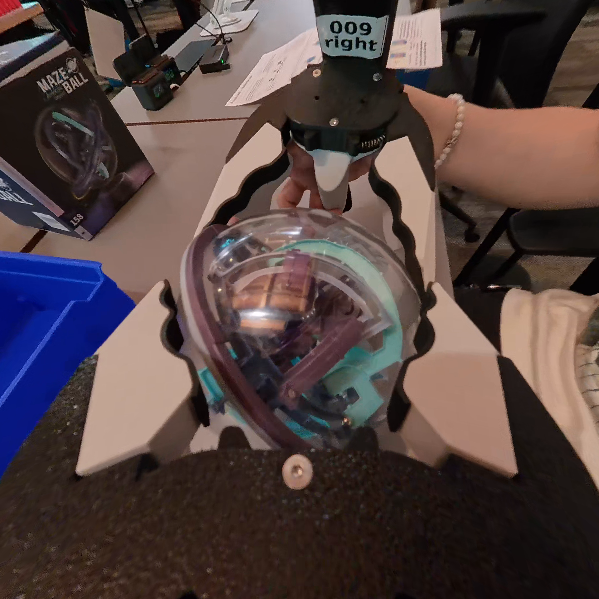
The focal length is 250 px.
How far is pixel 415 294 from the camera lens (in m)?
0.13

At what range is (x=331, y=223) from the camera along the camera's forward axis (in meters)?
0.14

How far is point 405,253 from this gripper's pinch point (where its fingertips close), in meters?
0.07

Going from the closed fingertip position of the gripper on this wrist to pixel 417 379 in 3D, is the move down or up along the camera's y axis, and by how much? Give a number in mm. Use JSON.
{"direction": "down", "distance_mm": 38}

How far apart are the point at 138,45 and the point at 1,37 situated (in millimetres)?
1567

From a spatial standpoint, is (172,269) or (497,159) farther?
(172,269)

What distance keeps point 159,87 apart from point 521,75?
965mm

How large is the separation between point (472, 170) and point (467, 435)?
260mm

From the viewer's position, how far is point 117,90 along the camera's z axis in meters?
2.73

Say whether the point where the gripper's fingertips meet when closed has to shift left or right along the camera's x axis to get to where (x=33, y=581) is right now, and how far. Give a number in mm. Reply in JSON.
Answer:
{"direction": "left", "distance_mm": 43}

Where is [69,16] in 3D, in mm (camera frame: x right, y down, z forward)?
(-2231, -2743, 2437)

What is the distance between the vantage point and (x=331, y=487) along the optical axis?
4.8 cm

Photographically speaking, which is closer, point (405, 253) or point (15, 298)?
point (405, 253)

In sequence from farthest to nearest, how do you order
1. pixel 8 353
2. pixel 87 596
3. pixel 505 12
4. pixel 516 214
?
pixel 505 12 → pixel 516 214 → pixel 8 353 → pixel 87 596

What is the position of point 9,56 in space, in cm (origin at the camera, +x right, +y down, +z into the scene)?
(-31.9, -26.6, 27.6)

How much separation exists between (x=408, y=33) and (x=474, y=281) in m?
0.88

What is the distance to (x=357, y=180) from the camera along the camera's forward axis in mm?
367

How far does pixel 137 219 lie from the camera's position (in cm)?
38.8

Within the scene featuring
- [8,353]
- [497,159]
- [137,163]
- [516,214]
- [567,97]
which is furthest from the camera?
[567,97]

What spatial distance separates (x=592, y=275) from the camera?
15.52 inches

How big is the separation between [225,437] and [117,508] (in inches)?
0.85

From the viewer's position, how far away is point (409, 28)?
52.9 centimetres

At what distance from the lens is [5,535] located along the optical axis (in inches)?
1.77

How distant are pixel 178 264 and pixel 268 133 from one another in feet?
0.72

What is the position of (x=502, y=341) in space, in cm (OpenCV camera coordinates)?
(23.5, 4.9, 29.1)

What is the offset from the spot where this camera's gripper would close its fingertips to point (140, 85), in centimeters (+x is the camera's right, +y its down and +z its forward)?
(-34.7, -45.3, 39.6)

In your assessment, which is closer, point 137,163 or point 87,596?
point 87,596
